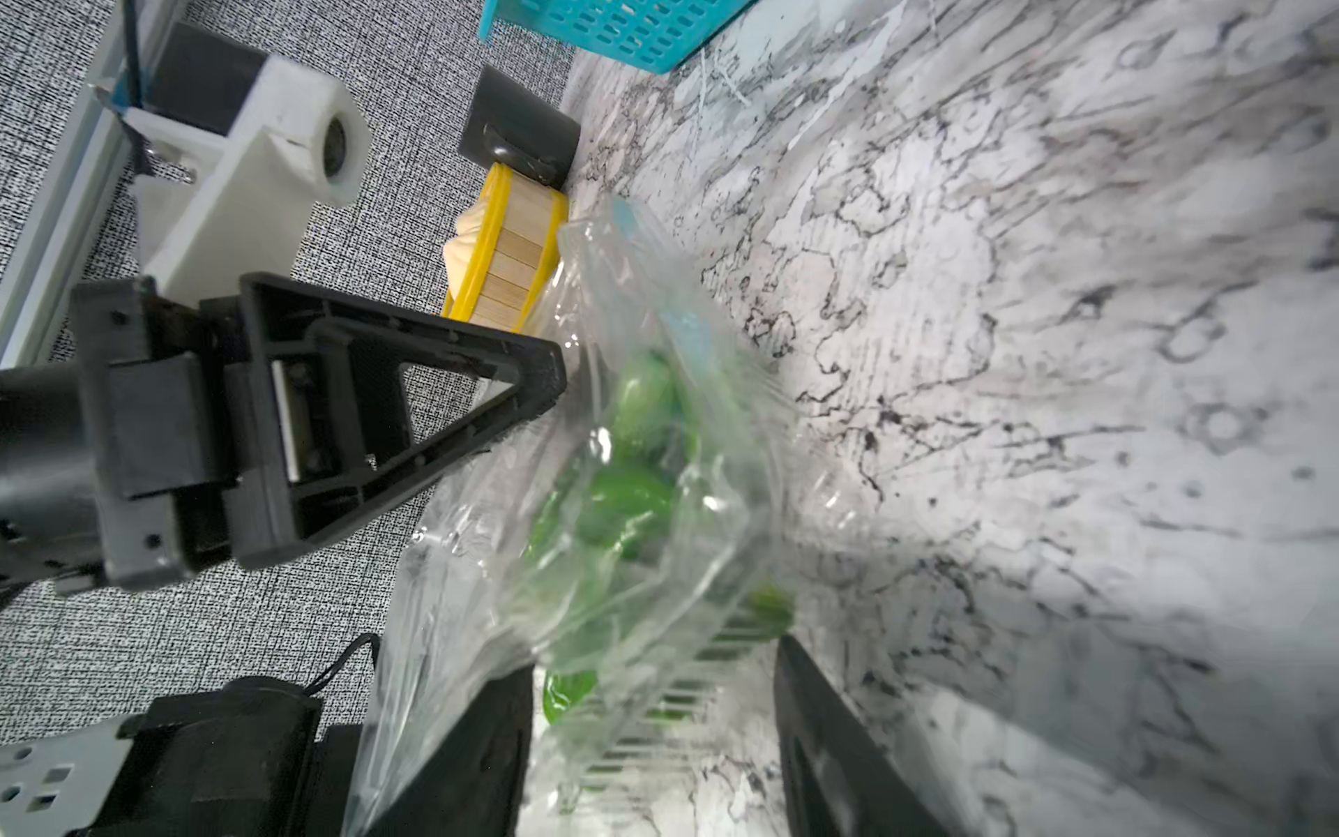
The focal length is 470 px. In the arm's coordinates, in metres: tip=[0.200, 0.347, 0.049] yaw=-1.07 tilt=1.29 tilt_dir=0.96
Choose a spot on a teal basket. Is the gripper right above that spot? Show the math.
Teal basket: at (644, 33)
Where the gripper would land: (790, 683)
Offset right in the image ≈ -0.008 m
Offset up in the image ≈ 0.289 m
Image right, in the arm's axes = (cos(yaw), sin(yaw)) = (cos(-1.07), sin(-1.07)) = (0.480, -0.877)
Image up, in the arm's axes = (-sin(yaw), cos(yaw)) = (0.877, 0.480)
Move = offset right × image right + offset up × image up = -0.008 × (0.480, -0.877) + 0.289 × (0.877, 0.480) = (0.250, 0.146) m
Goal = tip + move = (0.200, 0.347) + (0.250, 0.146) = (0.450, 0.493) m
Length of the move = √(0.250² + 0.146²) = 0.290 m
Lined up (within 0.02 m)? 0.290 ≥ 0.02, so no
